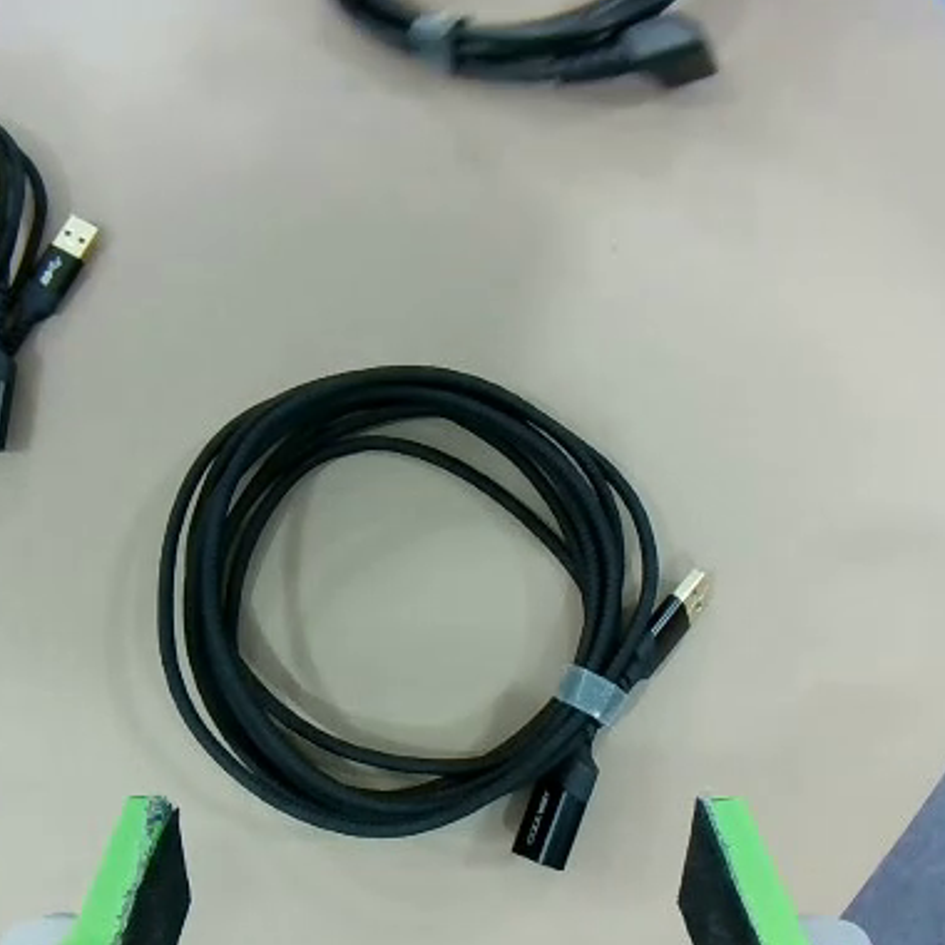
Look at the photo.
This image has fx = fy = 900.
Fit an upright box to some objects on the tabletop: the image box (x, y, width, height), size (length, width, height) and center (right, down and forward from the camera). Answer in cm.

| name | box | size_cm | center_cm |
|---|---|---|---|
| black power plug cable | [159, 366, 550, 502] | [14.8, 13.0, 2.2] | [-2.0, 3.6, 24.6] |

